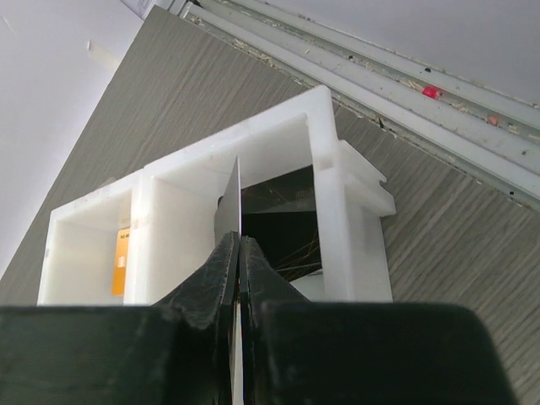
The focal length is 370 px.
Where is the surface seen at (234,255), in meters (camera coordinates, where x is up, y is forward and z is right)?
(-0.017, 0.118, -0.012)

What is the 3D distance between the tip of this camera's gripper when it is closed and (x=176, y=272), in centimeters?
7.1

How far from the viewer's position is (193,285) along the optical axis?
0.09 m

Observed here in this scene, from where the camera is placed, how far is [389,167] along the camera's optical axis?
8.33 inches

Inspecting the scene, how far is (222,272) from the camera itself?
100 mm

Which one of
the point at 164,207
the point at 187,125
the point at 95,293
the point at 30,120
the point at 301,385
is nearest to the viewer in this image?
the point at 301,385

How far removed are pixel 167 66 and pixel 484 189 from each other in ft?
1.05

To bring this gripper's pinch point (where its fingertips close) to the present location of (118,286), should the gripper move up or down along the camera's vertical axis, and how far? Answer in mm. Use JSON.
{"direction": "down", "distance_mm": 49}

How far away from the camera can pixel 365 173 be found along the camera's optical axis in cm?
16.5

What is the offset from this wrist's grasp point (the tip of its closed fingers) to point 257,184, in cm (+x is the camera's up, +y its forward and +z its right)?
(2.8, 7.2, 0.6)

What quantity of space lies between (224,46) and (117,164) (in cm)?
17.1

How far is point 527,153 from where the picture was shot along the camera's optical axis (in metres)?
0.21

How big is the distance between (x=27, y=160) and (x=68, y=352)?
52.7cm

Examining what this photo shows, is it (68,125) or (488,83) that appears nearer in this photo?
(488,83)

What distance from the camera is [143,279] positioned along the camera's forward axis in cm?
18.9

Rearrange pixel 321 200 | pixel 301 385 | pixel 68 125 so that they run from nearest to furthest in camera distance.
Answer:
1. pixel 301 385
2. pixel 321 200
3. pixel 68 125

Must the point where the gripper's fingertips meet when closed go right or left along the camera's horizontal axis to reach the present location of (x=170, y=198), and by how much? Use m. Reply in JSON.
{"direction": "left", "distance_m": 0.046}

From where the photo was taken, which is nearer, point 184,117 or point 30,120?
point 184,117

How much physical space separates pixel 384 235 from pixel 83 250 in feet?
0.74

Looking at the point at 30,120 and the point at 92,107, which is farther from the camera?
the point at 92,107

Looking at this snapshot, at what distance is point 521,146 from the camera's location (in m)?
0.21

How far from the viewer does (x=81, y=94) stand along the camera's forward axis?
453mm

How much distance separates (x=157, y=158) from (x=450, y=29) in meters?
0.26

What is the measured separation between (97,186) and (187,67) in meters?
0.17

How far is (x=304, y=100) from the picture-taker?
0.16 metres

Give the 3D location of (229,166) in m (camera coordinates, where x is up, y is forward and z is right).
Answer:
(0.020, 0.200, -0.022)

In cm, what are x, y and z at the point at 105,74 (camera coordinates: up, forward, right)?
(16.6, 45.8, -21.5)
